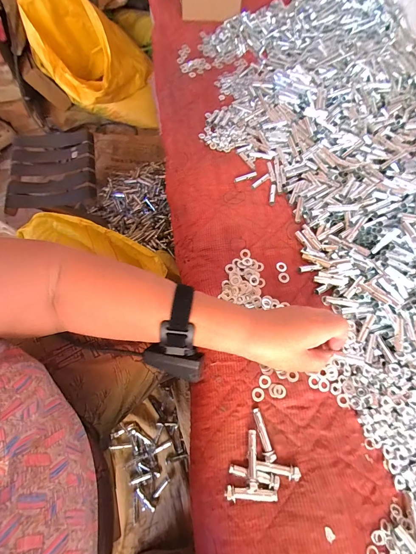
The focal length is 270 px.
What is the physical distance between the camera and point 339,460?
12.36 inches

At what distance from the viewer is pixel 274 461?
31.7cm

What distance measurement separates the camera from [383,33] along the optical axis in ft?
1.907

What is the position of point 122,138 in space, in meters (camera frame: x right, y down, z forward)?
(-0.325, -0.530, 1.036)

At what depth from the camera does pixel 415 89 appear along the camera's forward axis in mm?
533

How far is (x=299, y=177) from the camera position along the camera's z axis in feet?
1.623

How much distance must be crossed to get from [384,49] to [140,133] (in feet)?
2.706

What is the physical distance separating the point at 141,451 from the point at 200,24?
104.6 cm

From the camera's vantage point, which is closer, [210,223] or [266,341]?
[266,341]

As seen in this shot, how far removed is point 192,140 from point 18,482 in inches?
21.16

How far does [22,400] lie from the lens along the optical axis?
0.234m

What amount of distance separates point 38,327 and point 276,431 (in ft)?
0.965

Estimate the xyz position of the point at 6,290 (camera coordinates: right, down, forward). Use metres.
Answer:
(-0.165, 0.011, 0.223)

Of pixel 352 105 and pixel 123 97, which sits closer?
pixel 352 105

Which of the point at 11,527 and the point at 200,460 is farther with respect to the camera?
the point at 200,460

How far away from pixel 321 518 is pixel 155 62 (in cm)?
87.0

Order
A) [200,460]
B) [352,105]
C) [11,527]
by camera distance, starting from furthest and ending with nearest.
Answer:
[352,105] > [200,460] > [11,527]

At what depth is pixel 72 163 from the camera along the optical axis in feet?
2.518

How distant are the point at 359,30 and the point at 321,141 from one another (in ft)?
1.131

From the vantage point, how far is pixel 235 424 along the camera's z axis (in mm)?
334

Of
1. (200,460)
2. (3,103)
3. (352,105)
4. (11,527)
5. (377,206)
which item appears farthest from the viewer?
(3,103)

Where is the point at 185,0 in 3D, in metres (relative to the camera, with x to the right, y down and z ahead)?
(-0.055, -0.669, 0.656)

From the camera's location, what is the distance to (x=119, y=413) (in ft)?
1.266
